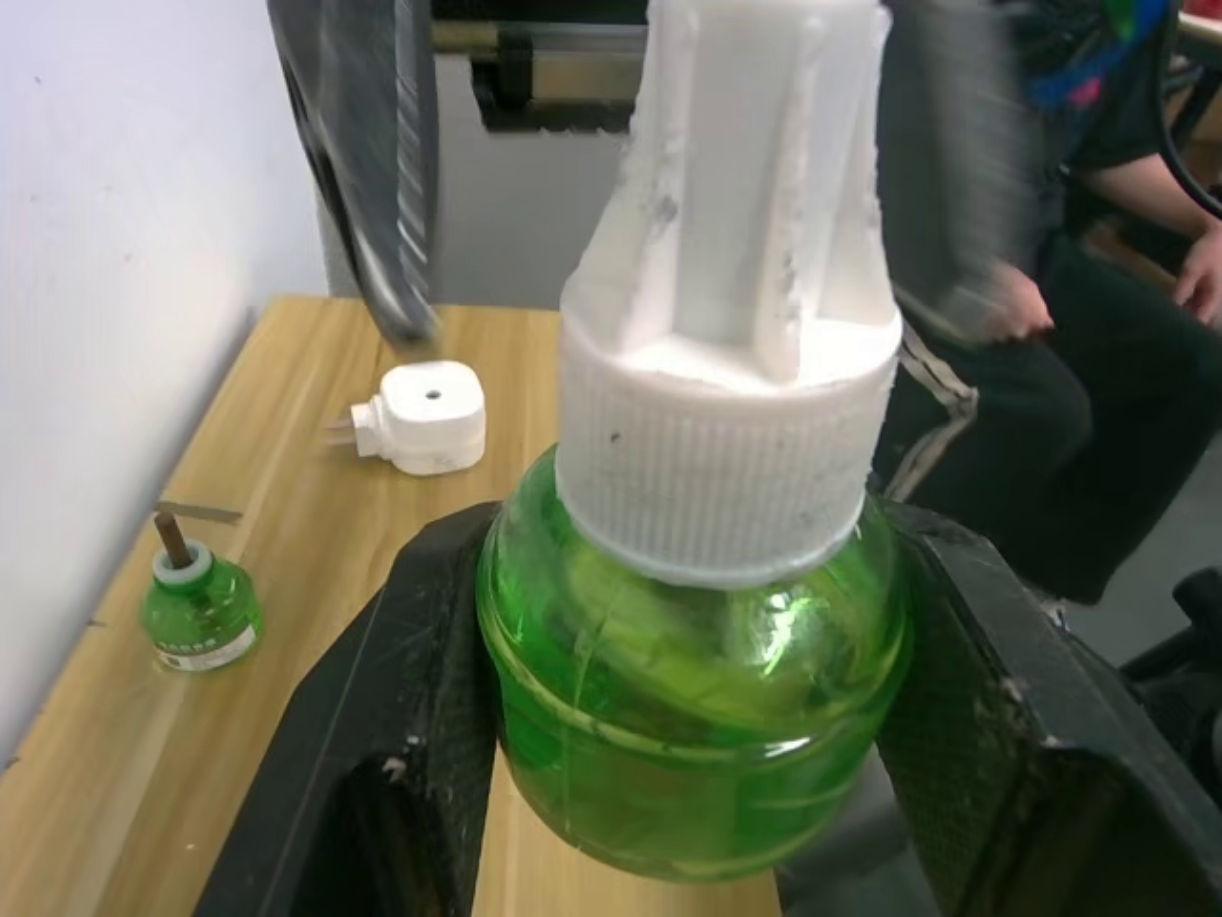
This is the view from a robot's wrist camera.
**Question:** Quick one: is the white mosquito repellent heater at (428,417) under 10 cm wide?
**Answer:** yes

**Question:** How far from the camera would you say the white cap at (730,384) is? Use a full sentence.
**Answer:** In this image, the depth of the white cap at (730,384) is roughly 5.3 cm.

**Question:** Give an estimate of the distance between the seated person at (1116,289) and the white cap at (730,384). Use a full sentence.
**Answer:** The seated person at (1116,289) and the white cap at (730,384) sit about 106.2 cm from each other.

